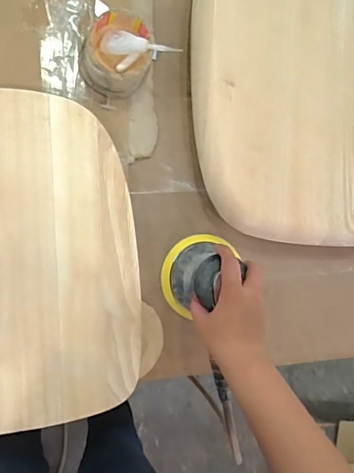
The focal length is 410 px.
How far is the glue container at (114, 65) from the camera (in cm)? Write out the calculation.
Endpoints: (116, 10), (116, 98)
Real size ≈ 11.2 cm
Size in pixels = 98 - 10 = 88 px
Depth = focal length × real size / size in pixels = 410 × 11.2 / 88 = 52.2 cm
